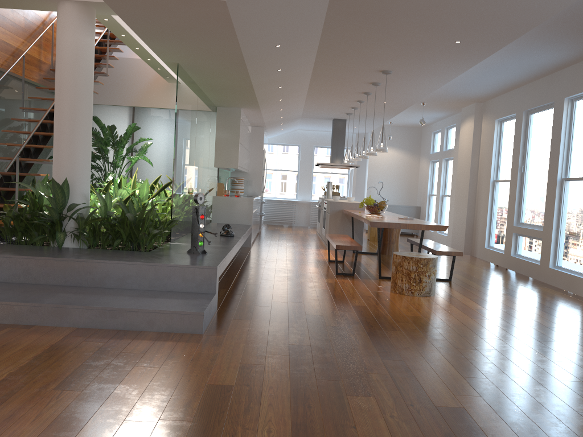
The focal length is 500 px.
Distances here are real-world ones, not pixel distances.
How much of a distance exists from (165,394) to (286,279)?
3282mm

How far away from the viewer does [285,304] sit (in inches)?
176

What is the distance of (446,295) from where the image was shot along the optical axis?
5302mm

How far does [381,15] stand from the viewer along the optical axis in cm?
426

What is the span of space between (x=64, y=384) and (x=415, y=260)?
356 centimetres

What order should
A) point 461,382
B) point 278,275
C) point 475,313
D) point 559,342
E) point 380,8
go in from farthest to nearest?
point 278,275 → point 475,313 → point 380,8 → point 559,342 → point 461,382

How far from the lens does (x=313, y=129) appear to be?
42.2ft

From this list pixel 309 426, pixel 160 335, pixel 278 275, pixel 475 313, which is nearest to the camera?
pixel 309 426

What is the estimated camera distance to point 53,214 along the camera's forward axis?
4.45m

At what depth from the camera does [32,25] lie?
6.78m

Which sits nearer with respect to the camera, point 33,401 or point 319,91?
point 33,401

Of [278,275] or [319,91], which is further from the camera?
[319,91]

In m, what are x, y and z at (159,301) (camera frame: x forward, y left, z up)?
(3.67, 0.96, -0.61)

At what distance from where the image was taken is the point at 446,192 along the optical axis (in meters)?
11.0

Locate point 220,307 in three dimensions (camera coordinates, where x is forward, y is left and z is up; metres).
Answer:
(4.22, 0.60, -0.74)

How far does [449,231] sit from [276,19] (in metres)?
7.30

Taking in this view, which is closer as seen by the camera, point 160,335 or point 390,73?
point 160,335

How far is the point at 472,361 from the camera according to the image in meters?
3.21

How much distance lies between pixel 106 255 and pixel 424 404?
292cm

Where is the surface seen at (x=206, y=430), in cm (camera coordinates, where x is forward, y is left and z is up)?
(212, 36, -89)

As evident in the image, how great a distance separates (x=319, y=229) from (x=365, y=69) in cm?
484

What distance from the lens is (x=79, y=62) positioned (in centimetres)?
455

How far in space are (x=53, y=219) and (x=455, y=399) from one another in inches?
143
